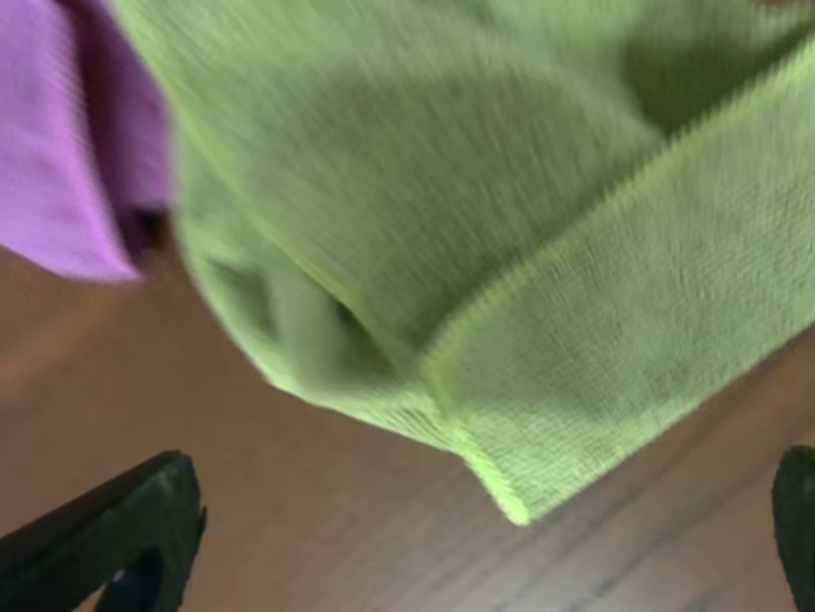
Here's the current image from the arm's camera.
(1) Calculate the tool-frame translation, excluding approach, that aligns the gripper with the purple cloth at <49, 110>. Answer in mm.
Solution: You'd move 109 millimetres to the left and 46 millimetres up.
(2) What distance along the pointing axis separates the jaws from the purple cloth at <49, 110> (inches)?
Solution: The purple cloth at <49, 110>: 3.2 inches.
